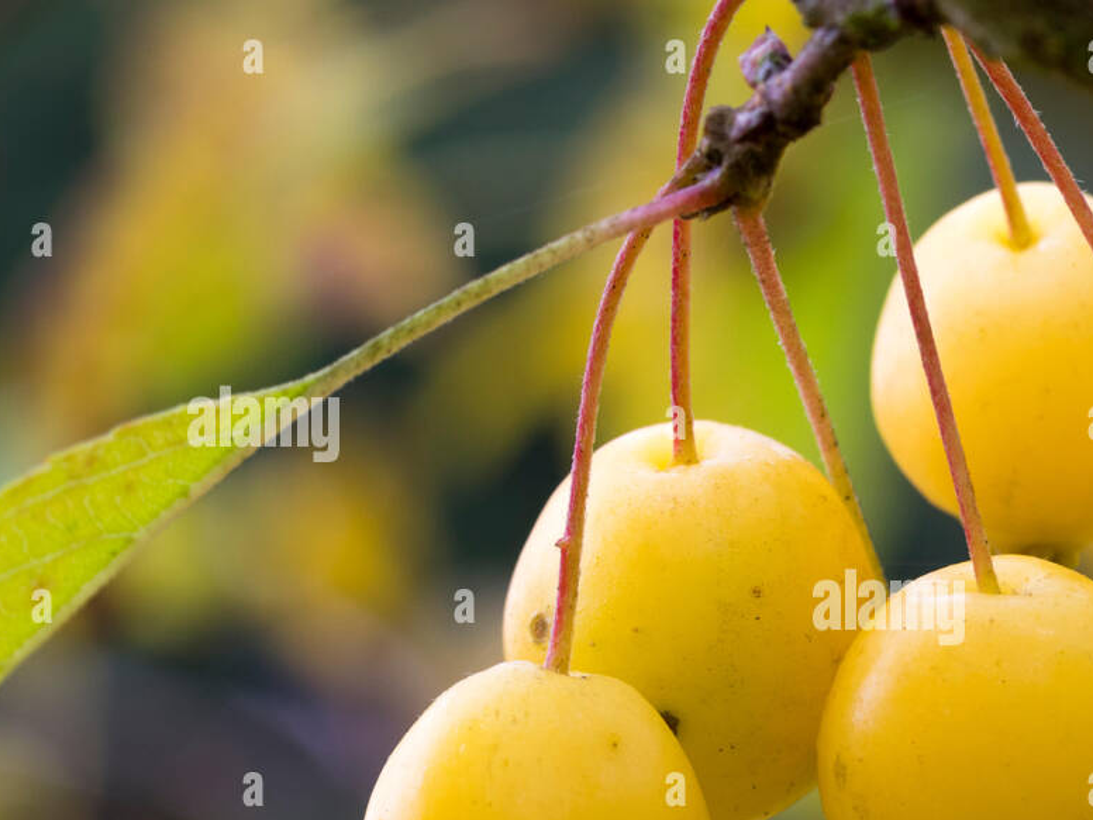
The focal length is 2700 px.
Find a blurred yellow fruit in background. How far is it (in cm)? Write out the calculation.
Location: (1028, 367)
Endpoints: (1024, 550), (1033, 183)
Apparent size = √((1033 - 1024)² + (550 - 183)²) = 367 px
True size ≈ 2.4 cm
Distance from the camera = focal length × true size / apparent size = 2700 × 2.4 / 367 = 17.7 cm
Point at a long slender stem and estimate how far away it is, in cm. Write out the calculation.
Location: (924, 321)
Endpoints: (858, 54), (990, 592)
Apparent size = √((990 - 858)² + (592 - 54)²) = 554 px
True size ≈ 3.4 cm
Distance from the camera = focal length × true size / apparent size = 2700 × 3.4 / 554 = 16.6 cm
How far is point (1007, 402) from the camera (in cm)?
17.5
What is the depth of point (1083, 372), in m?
0.17
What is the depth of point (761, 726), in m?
0.17
